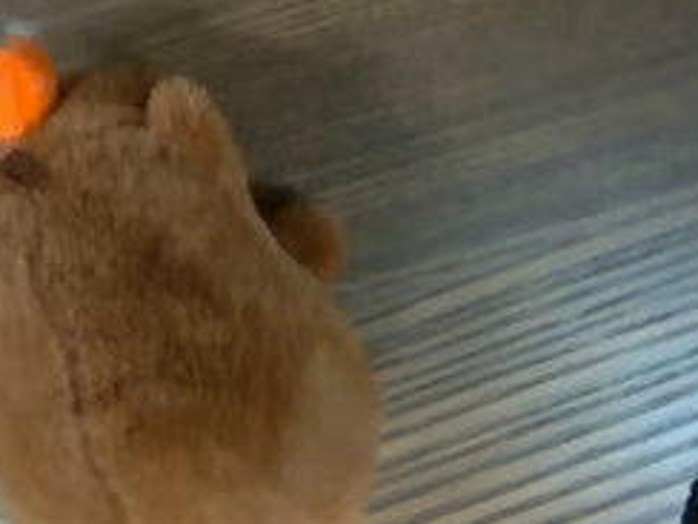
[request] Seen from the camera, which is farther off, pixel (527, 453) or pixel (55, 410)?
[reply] pixel (527, 453)
